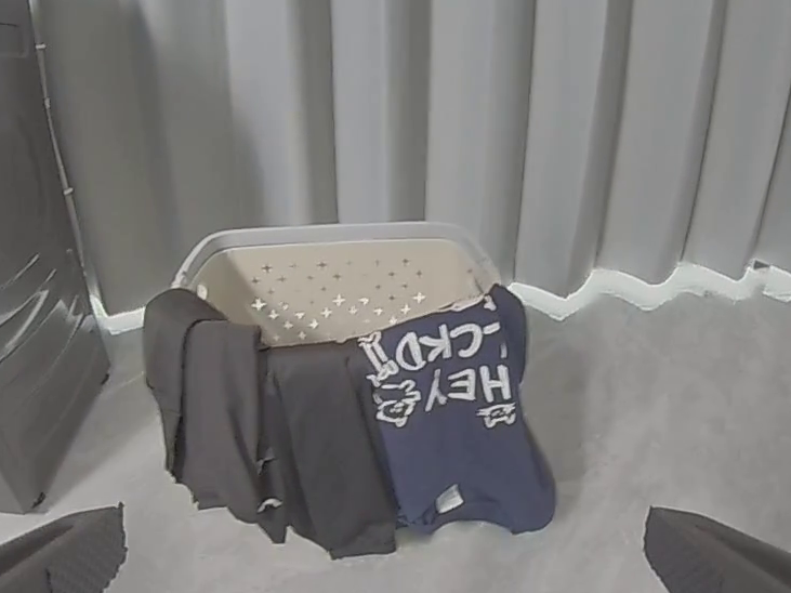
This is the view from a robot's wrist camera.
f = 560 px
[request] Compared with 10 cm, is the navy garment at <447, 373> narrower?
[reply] Nope
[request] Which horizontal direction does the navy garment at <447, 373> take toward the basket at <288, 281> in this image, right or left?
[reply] Left
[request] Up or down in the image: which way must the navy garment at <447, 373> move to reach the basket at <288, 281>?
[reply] Up
